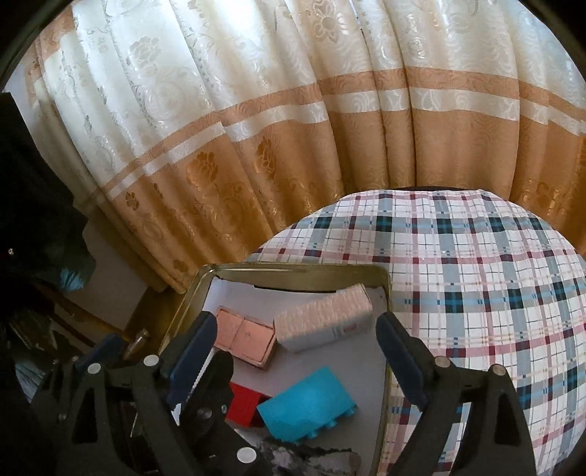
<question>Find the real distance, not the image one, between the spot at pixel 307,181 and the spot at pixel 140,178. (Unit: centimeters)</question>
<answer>approx. 55.6 centimeters</answer>
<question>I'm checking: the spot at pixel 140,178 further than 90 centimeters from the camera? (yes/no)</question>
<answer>no</answer>
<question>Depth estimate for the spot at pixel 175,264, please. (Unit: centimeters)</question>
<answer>approx. 85.5 centimeters</answer>
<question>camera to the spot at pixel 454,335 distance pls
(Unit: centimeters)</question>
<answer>approx. 15.9 centimeters</answer>
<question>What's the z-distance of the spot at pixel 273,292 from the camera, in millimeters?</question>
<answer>approx. 239 millimeters</answer>
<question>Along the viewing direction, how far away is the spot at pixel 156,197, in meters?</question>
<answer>approx. 0.652 meters</answer>
